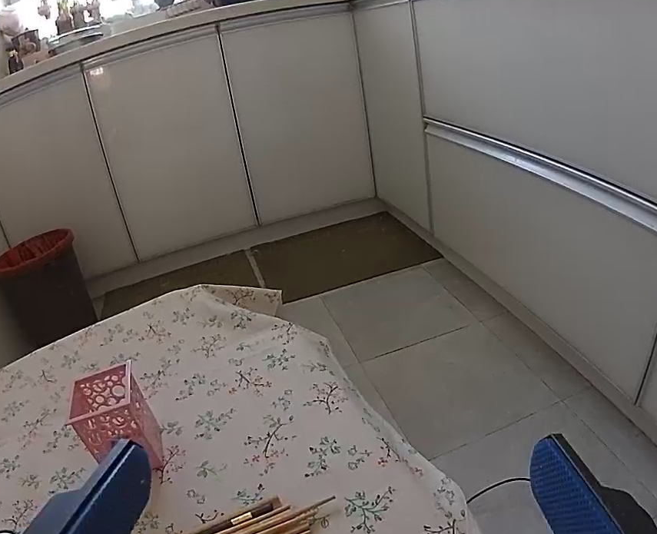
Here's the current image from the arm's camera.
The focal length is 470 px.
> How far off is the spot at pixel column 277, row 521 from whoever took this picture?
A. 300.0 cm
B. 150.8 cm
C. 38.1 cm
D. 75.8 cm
C
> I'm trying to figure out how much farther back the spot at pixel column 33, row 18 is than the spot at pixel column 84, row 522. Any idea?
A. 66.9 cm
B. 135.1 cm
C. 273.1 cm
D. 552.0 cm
B
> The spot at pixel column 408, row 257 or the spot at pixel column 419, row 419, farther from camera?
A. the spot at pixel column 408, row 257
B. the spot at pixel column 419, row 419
A
